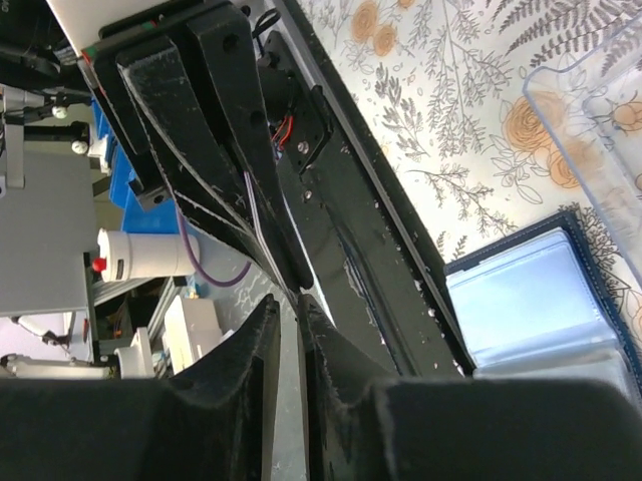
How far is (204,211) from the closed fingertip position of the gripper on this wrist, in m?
0.10

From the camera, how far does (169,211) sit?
81.6 cm

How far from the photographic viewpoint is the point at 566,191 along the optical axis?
0.28 m

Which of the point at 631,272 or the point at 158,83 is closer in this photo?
the point at 158,83

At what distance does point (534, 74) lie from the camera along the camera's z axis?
0.30 m

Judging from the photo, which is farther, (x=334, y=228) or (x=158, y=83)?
(x=334, y=228)

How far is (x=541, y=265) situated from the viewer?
287mm

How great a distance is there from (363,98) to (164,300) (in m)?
0.66

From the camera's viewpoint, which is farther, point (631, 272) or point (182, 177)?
point (631, 272)

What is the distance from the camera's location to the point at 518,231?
306mm

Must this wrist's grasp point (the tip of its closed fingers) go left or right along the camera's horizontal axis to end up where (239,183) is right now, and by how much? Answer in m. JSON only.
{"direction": "left", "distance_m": 0.024}

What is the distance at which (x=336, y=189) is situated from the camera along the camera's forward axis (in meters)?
0.47

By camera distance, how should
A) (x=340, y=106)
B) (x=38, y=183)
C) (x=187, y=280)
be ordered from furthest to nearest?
(x=38, y=183)
(x=187, y=280)
(x=340, y=106)

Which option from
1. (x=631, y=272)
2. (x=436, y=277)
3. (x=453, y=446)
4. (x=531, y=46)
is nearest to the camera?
(x=453, y=446)

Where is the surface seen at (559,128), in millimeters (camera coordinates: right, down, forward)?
(152, -72, 288)

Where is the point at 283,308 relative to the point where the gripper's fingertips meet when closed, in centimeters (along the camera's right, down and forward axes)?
(-3.7, 6.6, 40.2)

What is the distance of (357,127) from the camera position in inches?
17.44

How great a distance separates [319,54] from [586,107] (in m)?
0.30

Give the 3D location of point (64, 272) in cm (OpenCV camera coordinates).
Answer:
(-134.2, 16.5, 216.9)

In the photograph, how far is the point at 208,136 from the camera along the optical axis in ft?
0.58

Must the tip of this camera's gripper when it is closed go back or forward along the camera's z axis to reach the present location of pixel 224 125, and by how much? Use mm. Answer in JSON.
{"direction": "forward", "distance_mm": 35}

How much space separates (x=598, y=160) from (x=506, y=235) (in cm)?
7.3

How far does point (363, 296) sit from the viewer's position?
429mm

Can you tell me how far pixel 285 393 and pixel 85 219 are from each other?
2284 millimetres

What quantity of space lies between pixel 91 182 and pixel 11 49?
268.6 cm

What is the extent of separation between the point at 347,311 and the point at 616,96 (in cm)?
28.2

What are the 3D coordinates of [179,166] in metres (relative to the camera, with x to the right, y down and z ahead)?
(-0.067, -0.035, 0.201)
